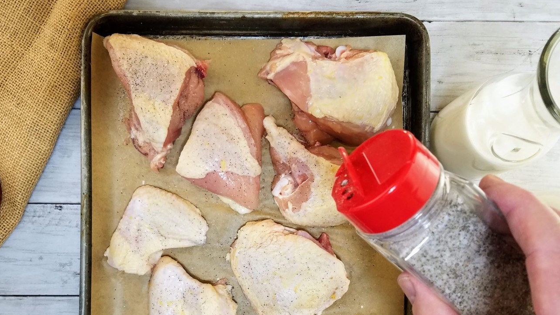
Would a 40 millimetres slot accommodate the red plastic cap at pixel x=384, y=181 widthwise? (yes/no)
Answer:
no
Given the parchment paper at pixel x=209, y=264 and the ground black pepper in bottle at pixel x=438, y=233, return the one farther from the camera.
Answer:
parchment paper
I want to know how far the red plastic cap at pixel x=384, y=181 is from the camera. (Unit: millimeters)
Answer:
358
